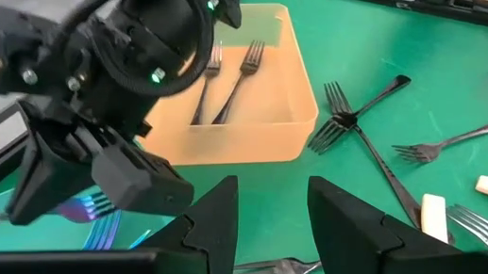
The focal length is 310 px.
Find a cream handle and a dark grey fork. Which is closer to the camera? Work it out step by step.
Cream handle: pixel (429, 223), depth ≈ 27.1 cm
Dark grey fork: pixel (249, 67), depth ≈ 43.9 cm
Compare the depths: 27.1 < 43.9
Closer: cream handle
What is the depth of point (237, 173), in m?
0.325
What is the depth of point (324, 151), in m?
0.344
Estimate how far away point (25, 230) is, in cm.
27.2
